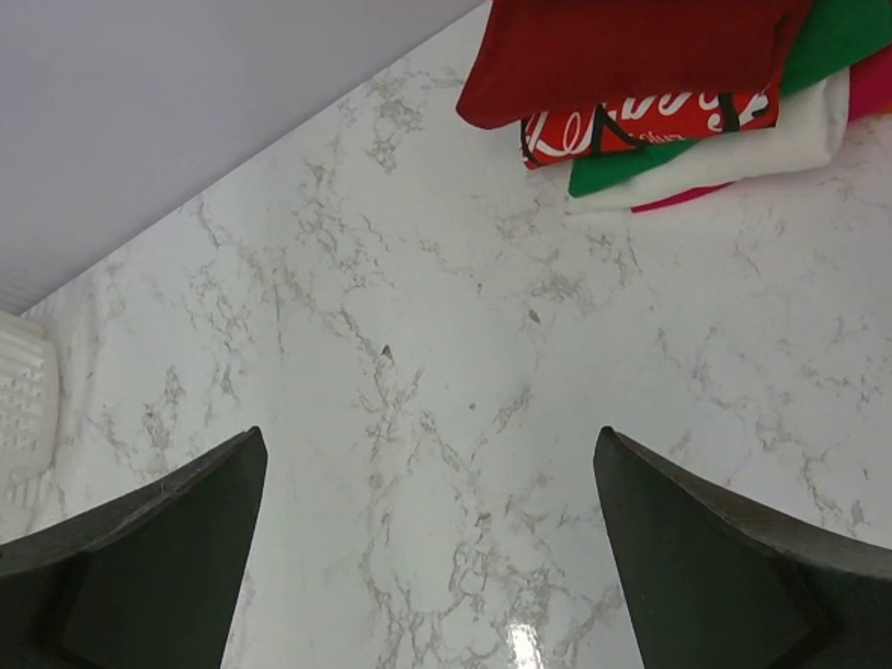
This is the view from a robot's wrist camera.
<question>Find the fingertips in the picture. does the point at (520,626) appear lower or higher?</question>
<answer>The point at (520,626) is lower in the picture.</answer>
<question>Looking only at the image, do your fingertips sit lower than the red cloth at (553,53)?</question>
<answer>Yes.</answer>
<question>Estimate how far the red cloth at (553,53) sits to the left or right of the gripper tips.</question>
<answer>Around 3.1 in right.</answer>
